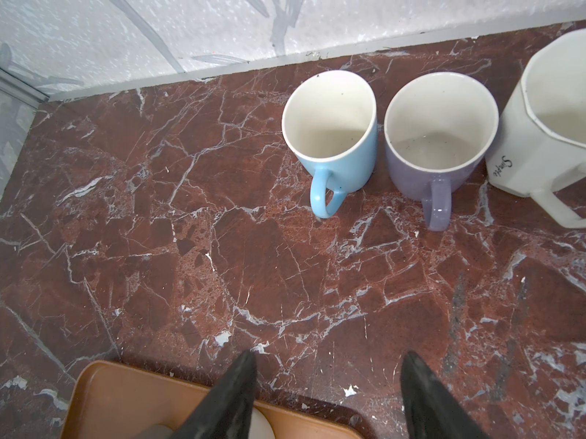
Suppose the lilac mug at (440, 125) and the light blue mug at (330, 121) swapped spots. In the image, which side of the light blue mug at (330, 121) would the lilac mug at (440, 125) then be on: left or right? left
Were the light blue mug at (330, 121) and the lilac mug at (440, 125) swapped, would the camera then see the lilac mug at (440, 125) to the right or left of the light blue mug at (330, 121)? left
